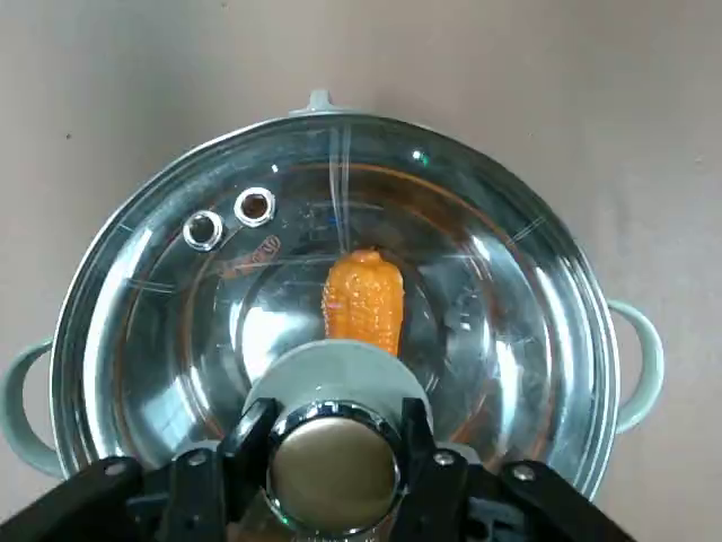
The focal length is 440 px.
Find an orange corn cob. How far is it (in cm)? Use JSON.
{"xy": [364, 302], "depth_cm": 24.4}
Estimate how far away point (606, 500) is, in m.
0.351
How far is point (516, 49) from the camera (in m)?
0.309
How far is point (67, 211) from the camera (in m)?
0.308
